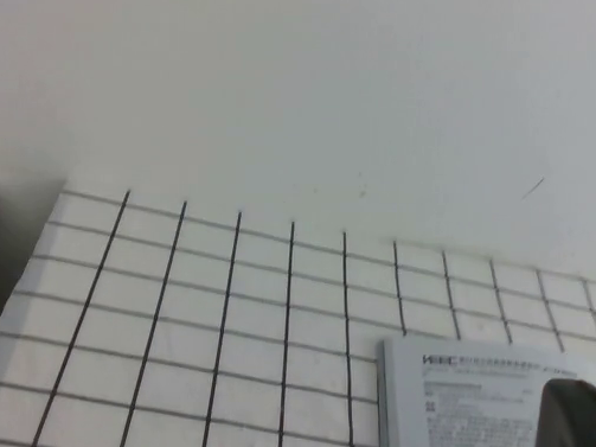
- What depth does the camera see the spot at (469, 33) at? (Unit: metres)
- That's 0.540 metres.
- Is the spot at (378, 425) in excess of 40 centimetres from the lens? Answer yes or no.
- yes
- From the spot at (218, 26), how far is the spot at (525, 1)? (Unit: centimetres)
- ~22.4 centimetres
